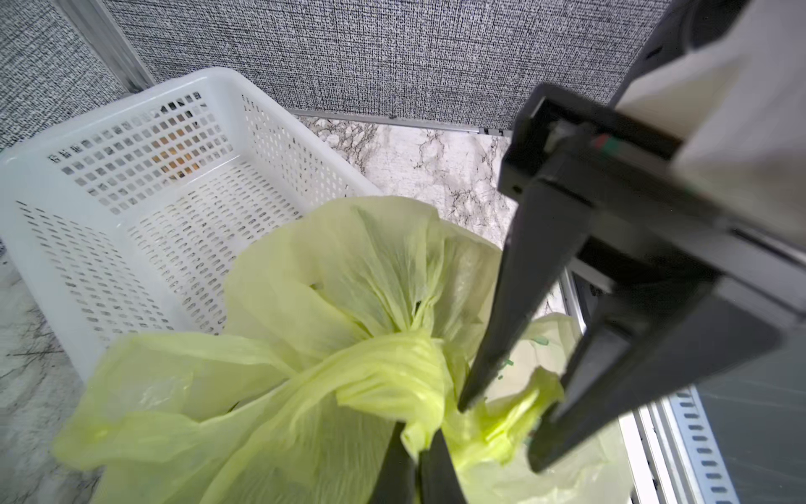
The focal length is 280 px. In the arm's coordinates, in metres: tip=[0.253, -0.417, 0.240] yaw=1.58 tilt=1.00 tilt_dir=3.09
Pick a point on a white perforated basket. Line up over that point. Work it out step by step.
White perforated basket: at (144, 190)
Going straight down, the gripper lands at: (392, 426)
Error right in the picture ≈ -0.323 m
Error up in the picture ≈ 0.247 m
Picture right, in the arm's axes = (cos(yaw), sin(yaw)) = (cos(1.58), sin(1.58)) = (-0.009, 1.000)
Picture up, in the arm's axes = (-sin(yaw), cos(yaw)) = (-1.000, -0.009)
Move = error right × picture right + error up × picture up = -0.323 × (-0.009, 1.000) + 0.247 × (-1.000, -0.009) = (-0.244, -0.325) m
New position = tip + move = (0.253, -0.417) + (-0.244, -0.325) = (0.009, -0.742) m
Distance to move = √((-0.244)² + (-0.325)²) = 0.406 m
Lined up before the move (within 0.02 m)? 0.406 ≥ 0.02, so no
